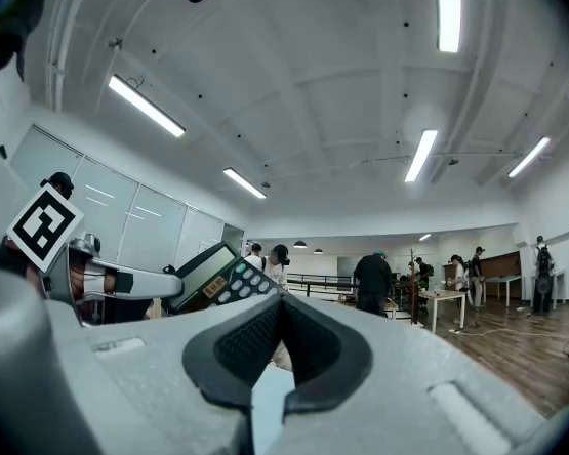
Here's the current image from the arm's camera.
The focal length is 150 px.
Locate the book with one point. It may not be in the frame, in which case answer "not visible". not visible
